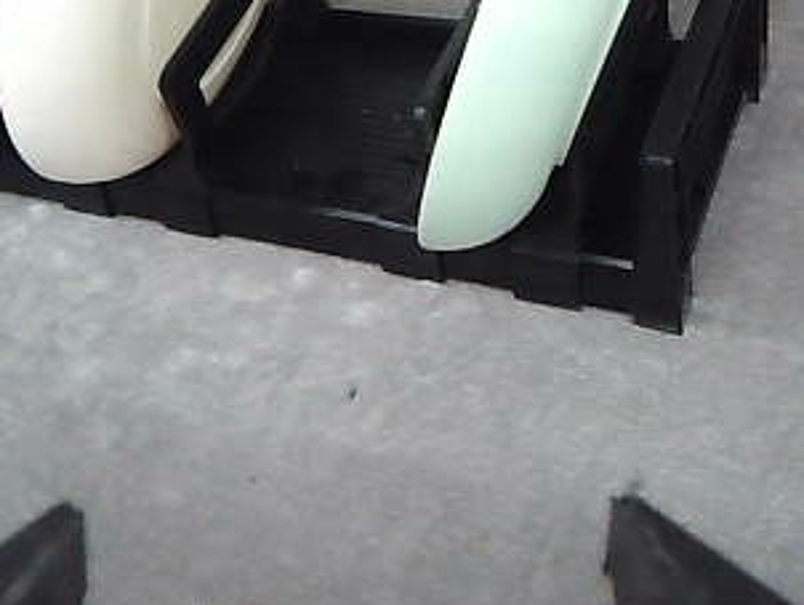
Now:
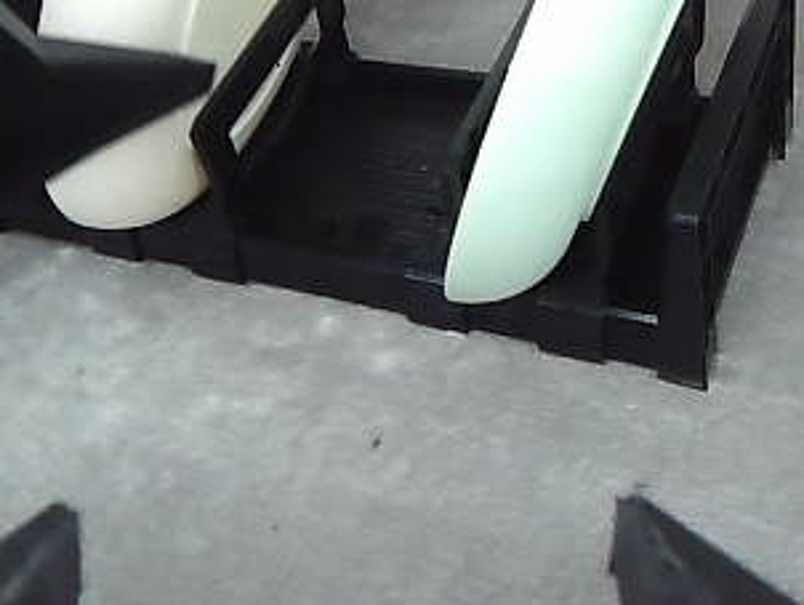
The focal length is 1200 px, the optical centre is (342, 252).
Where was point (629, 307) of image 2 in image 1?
[604, 253]
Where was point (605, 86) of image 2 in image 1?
[577, 25]
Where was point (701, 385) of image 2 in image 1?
[676, 329]
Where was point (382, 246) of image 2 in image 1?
[356, 196]
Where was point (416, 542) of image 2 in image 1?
[393, 491]
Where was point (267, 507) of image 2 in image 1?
[244, 460]
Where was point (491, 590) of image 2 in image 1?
[468, 536]
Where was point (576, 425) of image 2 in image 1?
[552, 371]
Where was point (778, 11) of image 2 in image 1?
out of view
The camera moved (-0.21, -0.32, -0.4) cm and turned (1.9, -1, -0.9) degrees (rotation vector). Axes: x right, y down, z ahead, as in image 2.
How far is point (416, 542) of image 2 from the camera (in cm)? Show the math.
Match in image 1: (393, 491)
Lens distortion: small
With the camera's turn undone = (393, 491) rotated by (-1.9, 1, 0.9) degrees = (410, 534)
Shift in y = 534 - 542 = -8 px, too small to triangulate
Depth ≈ 36.8 cm
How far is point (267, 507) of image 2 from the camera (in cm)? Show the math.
Match in image 1: (244, 460)
Lens distortion: small
With the camera's turn undone = (244, 460) rotated by (-1.9, 1, 0.9) degrees = (261, 500)
Shift in y = 500 - 507 = -7 px, too small to triangulate
Depth ≈ 38.9 cm
